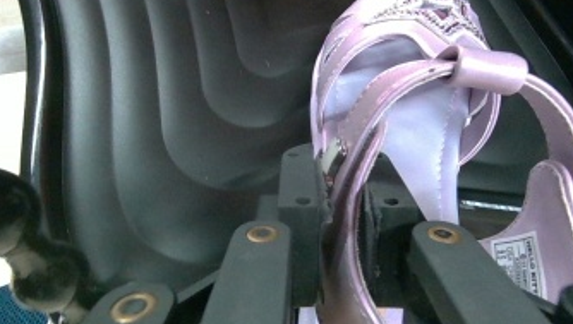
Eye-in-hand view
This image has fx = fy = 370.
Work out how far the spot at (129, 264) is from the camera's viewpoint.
It's about 138 mm away.
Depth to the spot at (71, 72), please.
That's 155 mm.
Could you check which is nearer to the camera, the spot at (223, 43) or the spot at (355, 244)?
Should be the spot at (355, 244).
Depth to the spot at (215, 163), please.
It's 158 mm away.
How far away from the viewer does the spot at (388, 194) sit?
I'd estimate 82 mm.
